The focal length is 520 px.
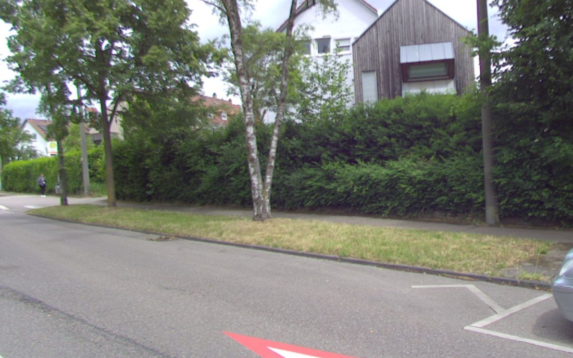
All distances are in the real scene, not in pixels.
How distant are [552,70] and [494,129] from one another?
2056 mm

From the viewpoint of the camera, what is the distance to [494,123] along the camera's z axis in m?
11.7

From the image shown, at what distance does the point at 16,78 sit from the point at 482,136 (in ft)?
61.4

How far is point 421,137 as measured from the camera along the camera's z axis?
1433 centimetres

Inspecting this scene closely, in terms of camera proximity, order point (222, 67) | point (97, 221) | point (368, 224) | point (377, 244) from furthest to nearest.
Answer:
1. point (222, 67)
2. point (97, 221)
3. point (368, 224)
4. point (377, 244)

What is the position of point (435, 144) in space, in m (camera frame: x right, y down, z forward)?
(3.99, -0.89, 13.51)

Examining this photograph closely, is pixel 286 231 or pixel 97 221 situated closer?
pixel 286 231

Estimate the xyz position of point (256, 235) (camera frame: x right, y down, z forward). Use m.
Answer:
(-0.65, 1.27, 12.31)

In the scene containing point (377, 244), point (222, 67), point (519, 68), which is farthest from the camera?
point (222, 67)

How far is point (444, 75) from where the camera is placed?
23.2 m

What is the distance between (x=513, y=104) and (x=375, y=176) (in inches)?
202

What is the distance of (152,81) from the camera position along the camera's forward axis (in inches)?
908

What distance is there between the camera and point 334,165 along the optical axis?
1648cm

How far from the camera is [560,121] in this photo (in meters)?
10.6

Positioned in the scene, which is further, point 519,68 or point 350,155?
point 350,155

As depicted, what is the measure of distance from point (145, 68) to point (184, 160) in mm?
4271

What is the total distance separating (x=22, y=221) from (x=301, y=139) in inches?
470

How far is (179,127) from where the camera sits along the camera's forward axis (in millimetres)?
26387

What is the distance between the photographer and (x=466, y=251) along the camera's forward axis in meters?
8.30

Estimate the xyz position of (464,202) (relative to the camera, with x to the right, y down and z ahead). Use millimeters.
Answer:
(4512, 595, 12657)

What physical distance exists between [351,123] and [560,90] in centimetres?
672

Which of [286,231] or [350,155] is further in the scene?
[350,155]

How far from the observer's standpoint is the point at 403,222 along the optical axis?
13.4 metres
